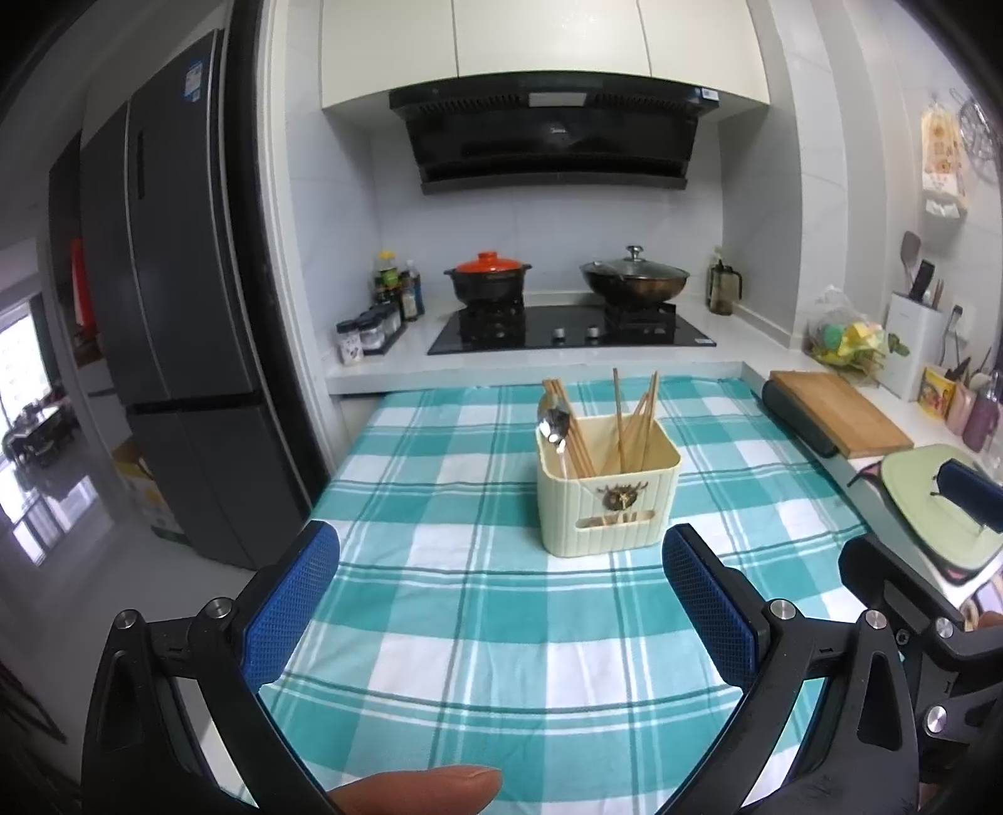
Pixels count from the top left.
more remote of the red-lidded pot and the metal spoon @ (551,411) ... red-lidded pot
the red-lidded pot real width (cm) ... 20.0
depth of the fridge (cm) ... 77.5
